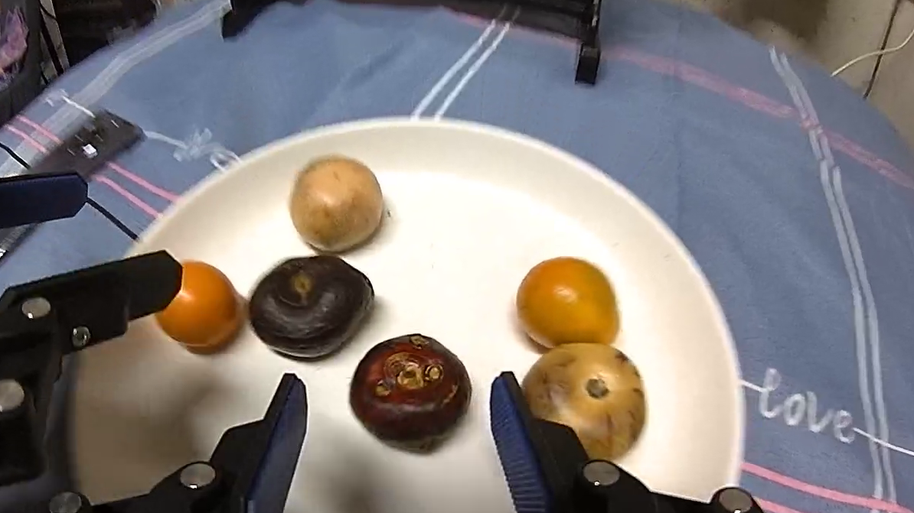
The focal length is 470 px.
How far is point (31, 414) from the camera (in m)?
0.059
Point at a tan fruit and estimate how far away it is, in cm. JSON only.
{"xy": [587, 398], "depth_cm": 13.6}
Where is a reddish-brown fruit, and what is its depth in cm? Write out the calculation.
Location: (411, 391)
Opposite edges: (363, 358), (457, 425)
Size in the image = √((457 - 363)² + (425 - 358)²) = 115 px
Real size ≈ 4.0 cm
Distance = focal length × real size / size in the image = 470 × 4.0 / 115 = 16.3 cm
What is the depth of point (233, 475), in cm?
7.8
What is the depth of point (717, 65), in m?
0.340
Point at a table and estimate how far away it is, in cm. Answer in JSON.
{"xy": [675, 150], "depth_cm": 26.9}
